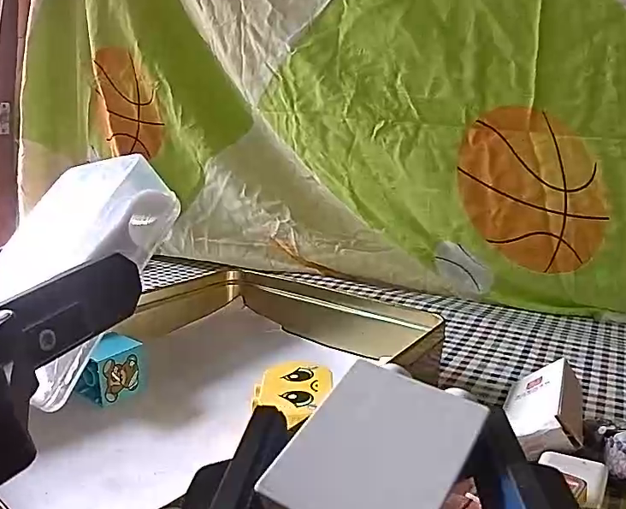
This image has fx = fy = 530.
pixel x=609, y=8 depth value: 40.2 centimeters
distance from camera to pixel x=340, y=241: 59.3 centimeters
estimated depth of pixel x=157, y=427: 27.9 centimeters
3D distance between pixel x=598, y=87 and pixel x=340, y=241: 32.2 centimeters
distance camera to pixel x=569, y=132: 44.2 centimeters
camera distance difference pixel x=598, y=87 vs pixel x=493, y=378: 5.9 centimeters
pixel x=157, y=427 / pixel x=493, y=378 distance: 23.7 centimeters
